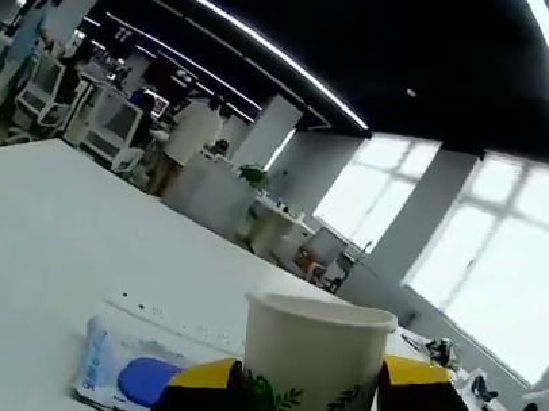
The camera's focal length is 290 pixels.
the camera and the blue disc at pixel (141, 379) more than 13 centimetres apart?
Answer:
Yes
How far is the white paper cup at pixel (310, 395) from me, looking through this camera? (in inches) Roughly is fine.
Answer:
~3 inches
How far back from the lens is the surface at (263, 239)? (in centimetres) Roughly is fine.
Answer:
~388 centimetres
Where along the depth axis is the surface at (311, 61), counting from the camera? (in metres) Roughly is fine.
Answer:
~4.01 metres
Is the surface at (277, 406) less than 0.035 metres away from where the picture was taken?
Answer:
No
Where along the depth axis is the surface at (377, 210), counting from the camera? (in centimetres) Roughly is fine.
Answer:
~360 centimetres
